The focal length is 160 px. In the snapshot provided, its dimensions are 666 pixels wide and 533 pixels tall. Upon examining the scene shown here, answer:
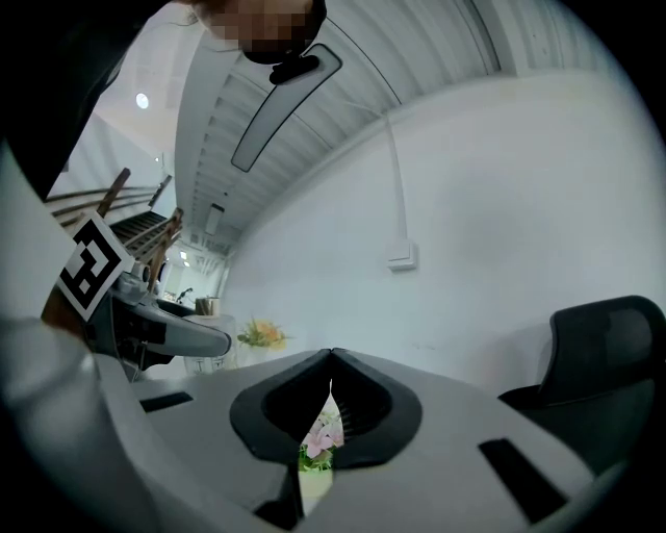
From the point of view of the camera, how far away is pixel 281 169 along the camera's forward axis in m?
1.578

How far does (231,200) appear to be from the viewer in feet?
6.900

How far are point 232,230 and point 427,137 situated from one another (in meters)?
3.503

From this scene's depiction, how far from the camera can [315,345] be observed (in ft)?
2.034

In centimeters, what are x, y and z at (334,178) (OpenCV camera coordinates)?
(0.9, -62.3, 100.2)

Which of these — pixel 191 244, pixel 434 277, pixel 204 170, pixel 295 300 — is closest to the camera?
pixel 434 277

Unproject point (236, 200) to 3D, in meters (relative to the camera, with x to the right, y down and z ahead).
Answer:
(-1.503, -1.059, 2.112)

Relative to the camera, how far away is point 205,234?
2.987 metres

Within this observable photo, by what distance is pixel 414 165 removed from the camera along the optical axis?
1.861 ft

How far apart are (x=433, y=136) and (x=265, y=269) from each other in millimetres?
1435

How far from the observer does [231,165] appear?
1.507 meters

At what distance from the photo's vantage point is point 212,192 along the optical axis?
6.269ft

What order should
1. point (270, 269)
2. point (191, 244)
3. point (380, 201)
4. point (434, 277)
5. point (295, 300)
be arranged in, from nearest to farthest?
point (434, 277)
point (380, 201)
point (295, 300)
point (270, 269)
point (191, 244)

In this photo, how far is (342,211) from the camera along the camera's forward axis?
0.801 m

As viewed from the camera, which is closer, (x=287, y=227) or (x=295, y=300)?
(x=295, y=300)

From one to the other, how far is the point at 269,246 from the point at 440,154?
56.33 inches

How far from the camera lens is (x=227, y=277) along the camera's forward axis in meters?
2.581

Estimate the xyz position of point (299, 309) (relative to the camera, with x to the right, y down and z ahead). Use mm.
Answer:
(-174, 212, 778)

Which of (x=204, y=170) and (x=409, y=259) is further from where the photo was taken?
(x=204, y=170)

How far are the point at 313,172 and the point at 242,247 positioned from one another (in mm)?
1755

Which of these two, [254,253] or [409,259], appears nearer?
[409,259]

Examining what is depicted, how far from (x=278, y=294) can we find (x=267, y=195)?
166.7cm

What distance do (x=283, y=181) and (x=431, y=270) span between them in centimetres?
195.2
